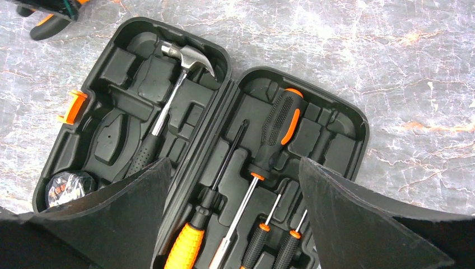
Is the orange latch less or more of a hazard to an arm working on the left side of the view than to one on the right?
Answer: More.
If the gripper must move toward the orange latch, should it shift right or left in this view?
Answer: Left.
